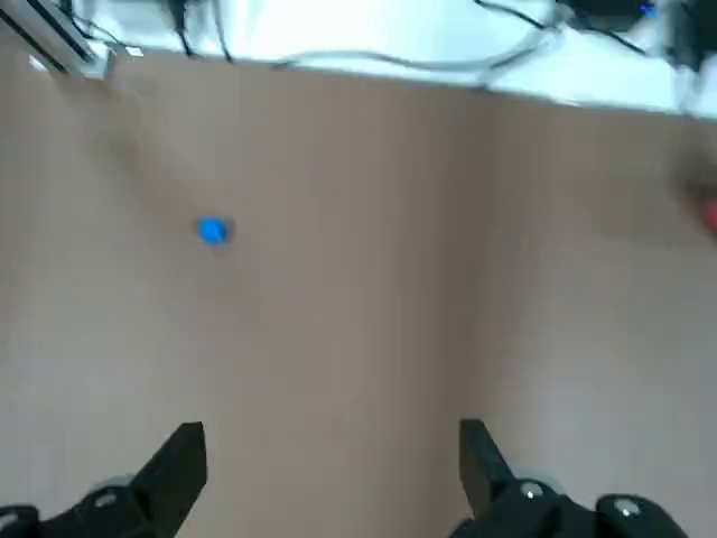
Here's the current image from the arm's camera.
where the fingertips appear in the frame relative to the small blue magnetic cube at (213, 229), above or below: below
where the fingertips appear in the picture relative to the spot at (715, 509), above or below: above
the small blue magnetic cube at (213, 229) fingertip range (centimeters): 36.0
